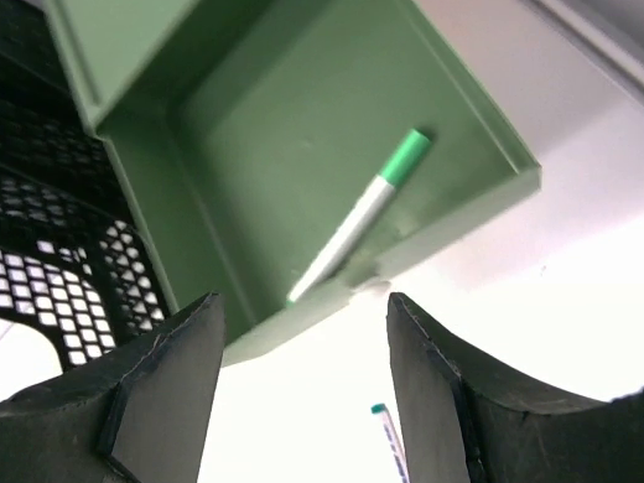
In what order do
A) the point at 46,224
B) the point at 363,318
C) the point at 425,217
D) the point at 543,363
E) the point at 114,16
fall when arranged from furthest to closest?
the point at 46,224
the point at 363,318
the point at 543,363
the point at 114,16
the point at 425,217

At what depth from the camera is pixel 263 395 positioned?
45.0 cm

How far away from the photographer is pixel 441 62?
9.88 inches

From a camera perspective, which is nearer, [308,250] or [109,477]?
[109,477]

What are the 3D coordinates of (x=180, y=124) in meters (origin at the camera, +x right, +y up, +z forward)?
(-0.099, 0.081, 0.337)

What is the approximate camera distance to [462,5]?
40.8 centimetres

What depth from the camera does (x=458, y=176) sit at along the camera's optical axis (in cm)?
24.6

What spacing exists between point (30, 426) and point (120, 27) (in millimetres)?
289

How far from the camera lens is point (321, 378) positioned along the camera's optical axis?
0.42m

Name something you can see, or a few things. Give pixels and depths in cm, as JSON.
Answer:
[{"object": "green-capped marker", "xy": [361, 226], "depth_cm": 26.3}, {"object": "drawer", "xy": [287, 108], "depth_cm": 29.7}]

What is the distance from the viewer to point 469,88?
23.9 centimetres

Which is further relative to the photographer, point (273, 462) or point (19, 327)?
point (19, 327)

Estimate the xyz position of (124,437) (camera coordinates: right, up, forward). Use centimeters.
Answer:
(-3.0, -3.0, 7.4)

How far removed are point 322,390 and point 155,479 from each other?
343 mm

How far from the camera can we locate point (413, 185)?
0.26m

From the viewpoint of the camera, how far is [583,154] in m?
0.34

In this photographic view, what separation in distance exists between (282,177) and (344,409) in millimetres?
214

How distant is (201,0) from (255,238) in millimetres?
135
